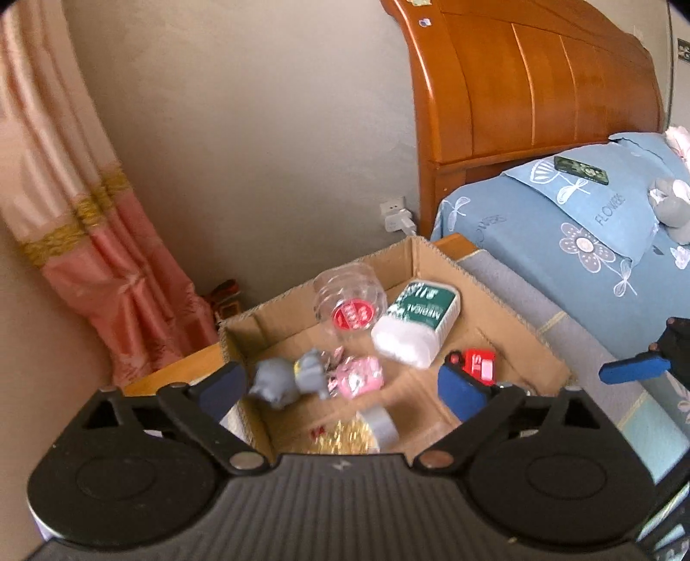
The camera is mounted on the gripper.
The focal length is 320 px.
In this picture, how far from the camera is the blue flowered cover at [582, 242], in inches? No need to be exact. Just the number. Answer: 22
What depth would a depth sensor at the camera report for the pink curtain, in inches? No need to be exact. Just the number. Answer: 16
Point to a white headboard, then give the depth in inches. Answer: Not visible
I need to know: is the open cardboard box at [275, 320] nearer the camera than the spot at [274, 146] is? Yes or no? Answer: Yes
Locate the green label and estimate the distance from the camera (inches). Answer: [415, 316], 12 inches
